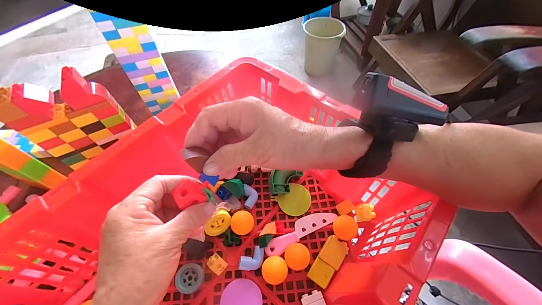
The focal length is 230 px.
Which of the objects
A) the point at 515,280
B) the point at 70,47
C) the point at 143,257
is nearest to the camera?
the point at 143,257

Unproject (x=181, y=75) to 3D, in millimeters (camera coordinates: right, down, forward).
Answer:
(-247, -210, 626)

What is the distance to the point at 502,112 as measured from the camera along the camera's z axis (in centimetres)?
83.4

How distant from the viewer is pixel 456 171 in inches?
8.01

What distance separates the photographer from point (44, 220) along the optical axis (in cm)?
25.6

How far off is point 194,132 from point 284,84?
0.176m

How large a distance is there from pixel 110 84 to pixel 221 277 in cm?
58.0

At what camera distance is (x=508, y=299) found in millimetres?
289

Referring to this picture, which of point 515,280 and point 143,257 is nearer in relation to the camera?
point 143,257

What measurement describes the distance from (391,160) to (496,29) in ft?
2.468

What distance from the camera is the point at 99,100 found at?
13.86 inches

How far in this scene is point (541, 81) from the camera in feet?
2.224

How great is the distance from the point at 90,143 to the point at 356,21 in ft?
5.296

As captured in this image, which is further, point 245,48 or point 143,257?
point 245,48

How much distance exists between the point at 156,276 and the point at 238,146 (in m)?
0.112

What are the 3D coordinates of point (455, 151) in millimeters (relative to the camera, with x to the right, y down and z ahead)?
(162, -1, 200)

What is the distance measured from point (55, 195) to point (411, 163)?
0.378 meters

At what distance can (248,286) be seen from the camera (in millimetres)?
331

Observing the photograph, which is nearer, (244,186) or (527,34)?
(244,186)

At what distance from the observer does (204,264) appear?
0.348 metres

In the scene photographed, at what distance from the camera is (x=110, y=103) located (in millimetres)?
366

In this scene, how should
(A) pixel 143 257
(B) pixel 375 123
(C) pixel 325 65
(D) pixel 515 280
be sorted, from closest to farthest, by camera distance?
1. (A) pixel 143 257
2. (B) pixel 375 123
3. (D) pixel 515 280
4. (C) pixel 325 65

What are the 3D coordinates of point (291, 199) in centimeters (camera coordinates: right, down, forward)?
(3.6, 8.3, 40.1)
